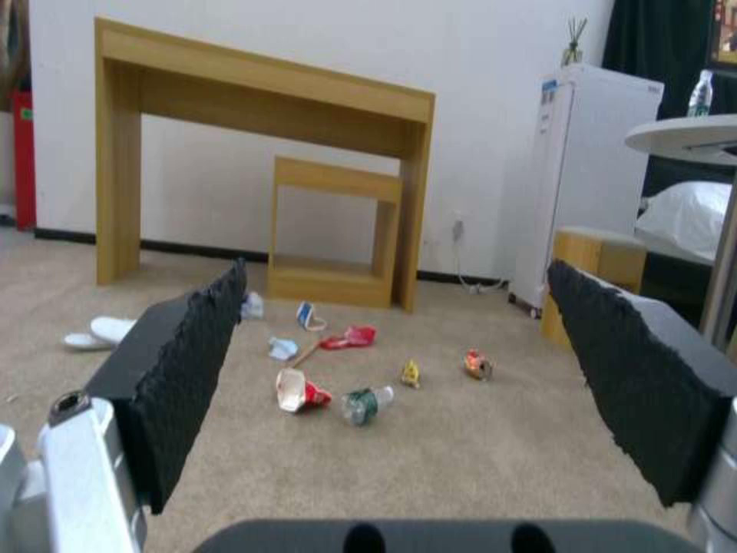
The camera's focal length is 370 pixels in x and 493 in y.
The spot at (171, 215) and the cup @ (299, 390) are 1.55 m apart.
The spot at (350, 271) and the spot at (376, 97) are 0.65 m apart.
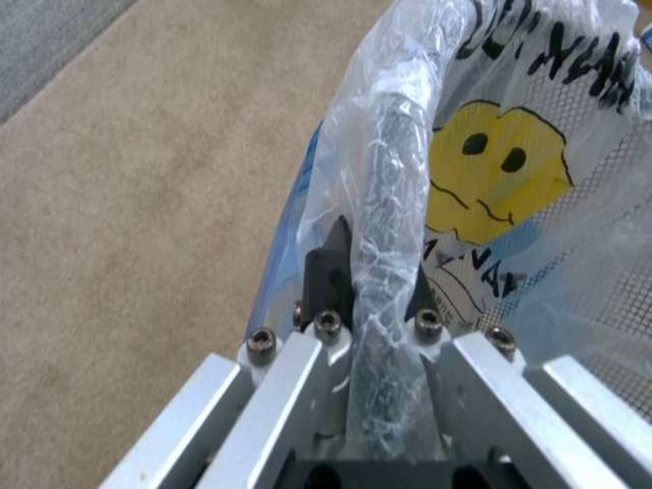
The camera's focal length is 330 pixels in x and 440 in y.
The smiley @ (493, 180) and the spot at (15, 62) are 0.80 m apart.
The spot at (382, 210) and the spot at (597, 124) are 0.13 m apart.
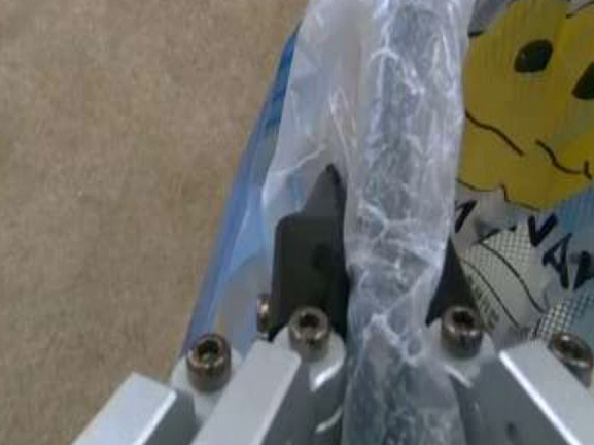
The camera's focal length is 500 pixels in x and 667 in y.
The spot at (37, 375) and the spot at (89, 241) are 0.11 m apart.
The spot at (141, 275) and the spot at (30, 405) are 0.13 m apart.
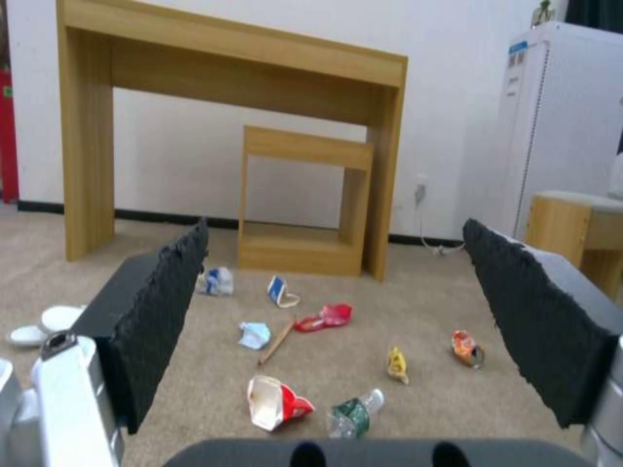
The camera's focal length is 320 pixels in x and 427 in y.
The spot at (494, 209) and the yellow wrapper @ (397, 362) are 1.28 m apart.
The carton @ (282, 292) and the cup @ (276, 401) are 0.50 m apart.
